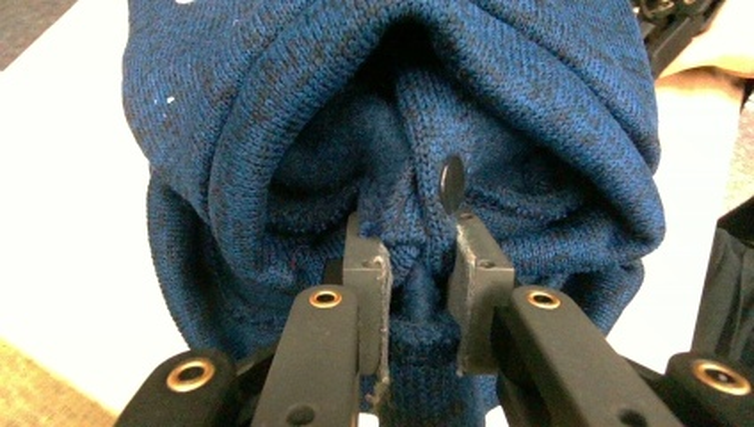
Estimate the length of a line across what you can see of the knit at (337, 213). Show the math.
Real size ≈ 12.7 cm
Edge pixels: (148, 213), (662, 213)
Size in pixels = 662 − 148 = 514 px
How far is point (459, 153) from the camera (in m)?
0.084
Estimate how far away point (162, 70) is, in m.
0.088
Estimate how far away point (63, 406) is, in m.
0.252
